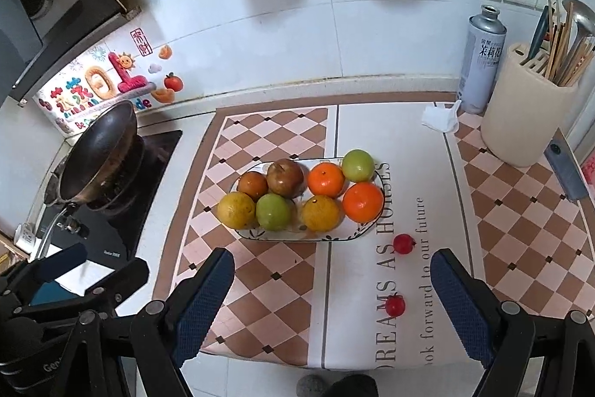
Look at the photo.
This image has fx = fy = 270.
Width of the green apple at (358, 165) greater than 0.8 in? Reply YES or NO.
YES
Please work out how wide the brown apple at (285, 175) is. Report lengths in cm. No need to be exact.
6 cm
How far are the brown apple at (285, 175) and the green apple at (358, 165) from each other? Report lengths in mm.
120 mm
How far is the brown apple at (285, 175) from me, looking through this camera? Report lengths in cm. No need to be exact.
44 cm
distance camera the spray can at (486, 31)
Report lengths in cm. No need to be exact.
38 cm
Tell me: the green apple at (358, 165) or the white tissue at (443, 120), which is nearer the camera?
the green apple
